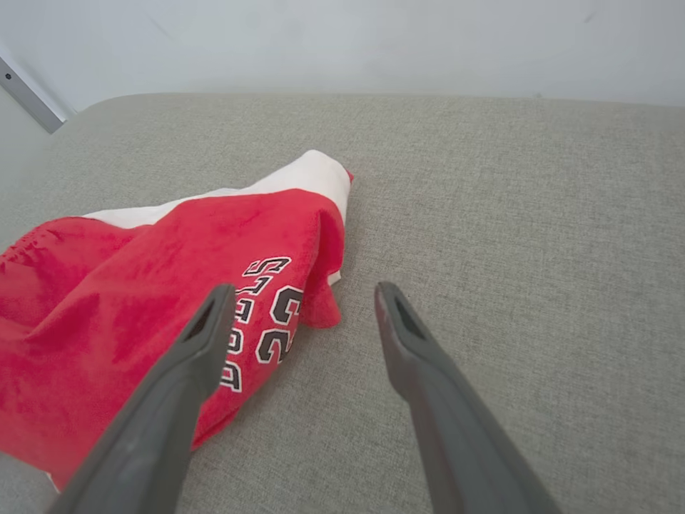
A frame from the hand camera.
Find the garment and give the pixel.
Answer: x=95, y=308
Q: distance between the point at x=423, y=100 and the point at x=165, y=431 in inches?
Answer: 11 in.
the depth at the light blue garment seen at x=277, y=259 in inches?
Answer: There isn't a light blue garment in this view.
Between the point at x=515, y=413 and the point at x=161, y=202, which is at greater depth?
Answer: The point at x=161, y=202.
